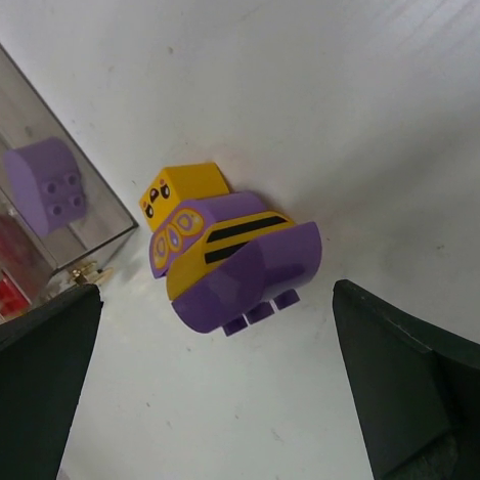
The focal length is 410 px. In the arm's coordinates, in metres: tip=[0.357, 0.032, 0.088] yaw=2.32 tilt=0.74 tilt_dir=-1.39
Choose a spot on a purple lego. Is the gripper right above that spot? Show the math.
Purple lego: pixel (42, 170)
Going straight down, the gripper lands at: (216, 289)
Error right in the picture ≈ -0.167 m
Error up in the picture ≈ 0.002 m
Picture right, in the arm's axes = (cos(yaw), sin(yaw)) = (cos(2.32), sin(2.32)) = (-0.681, 0.732)
Picture up, in the arm's axes = (-sin(yaw), cos(yaw)) = (-0.732, -0.681)
Move = error right × picture right + error up × picture up = -0.167 × (-0.681, 0.732) + 0.002 × (-0.732, -0.681) = (0.112, -0.124) m
New position = tip + move = (0.357, 0.032) + (0.112, -0.124) = (0.469, -0.092) m
Length of the move = √(0.112² + (-0.124)²) = 0.167 m
Lined up (within 0.02 m)? 0.167 ≥ 0.02, so no
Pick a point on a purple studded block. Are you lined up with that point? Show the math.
Purple studded block: pixel (185, 224)
Going straight down, the gripper lands at: (216, 289)
Error right in the picture ≈ -0.036 m
Error up in the picture ≈ 0.006 m
Picture right, in the arm's axes = (cos(yaw), sin(yaw)) = (cos(2.32), sin(2.32)) = (-0.681, 0.732)
Picture up, in the arm's axes = (-sin(yaw), cos(yaw)) = (-0.732, -0.681)
Move = error right × picture right + error up × picture up = -0.036 × (-0.681, 0.732) + 0.006 × (-0.732, -0.681) = (0.020, -0.030) m
New position = tip + move = (0.357, 0.032) + (0.020, -0.030) = (0.377, 0.002) m
Length of the move = √(0.020² + (-0.030)²) = 0.036 m
Lined up (within 0.02 m)? 0.036 ≥ 0.02, so no
